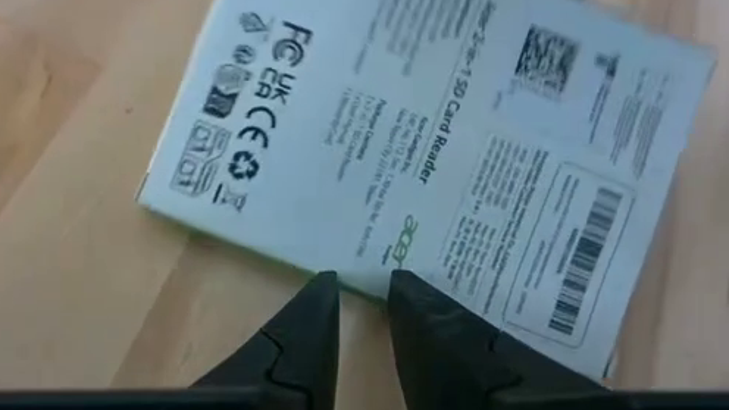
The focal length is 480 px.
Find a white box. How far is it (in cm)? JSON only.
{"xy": [428, 125], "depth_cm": 10.9}
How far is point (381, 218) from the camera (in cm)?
10.6
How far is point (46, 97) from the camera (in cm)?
11.8
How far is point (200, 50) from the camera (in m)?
0.105
